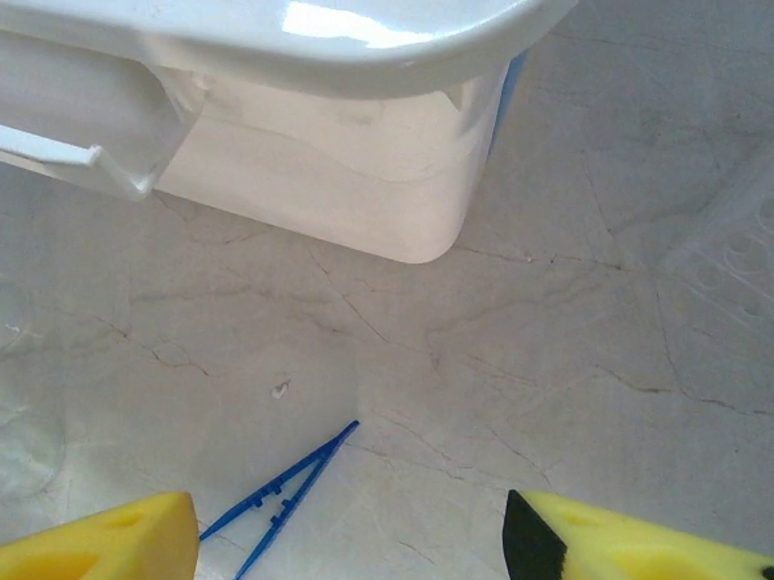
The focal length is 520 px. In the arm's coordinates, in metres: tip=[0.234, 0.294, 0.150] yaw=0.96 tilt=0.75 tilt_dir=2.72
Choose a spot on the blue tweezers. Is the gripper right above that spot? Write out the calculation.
Blue tweezers: at (319, 458)
Where the gripper would land: (405, 489)
Gap right in the image ≈ -0.037 m
Gap up in the image ≈ 0.013 m
Image right, in the arm's axes = (cos(yaw), sin(yaw)) = (cos(0.96), sin(0.96)) = (0.574, 0.819)
Image up, in the arm's axes = (-sin(yaw), cos(yaw)) = (-0.819, 0.574)
Move = gap right × image right + gap up × image up = -0.037 × (0.574, 0.819) + 0.013 × (-0.819, 0.574) = (-0.032, -0.023) m
New position = tip + move = (0.234, 0.294) + (-0.032, -0.023) = (0.202, 0.271) m
Distance to move = √((-0.032)² + (-0.023)²) = 0.039 m
Lined up (within 0.02 m)? 0.039 ≥ 0.02, so no
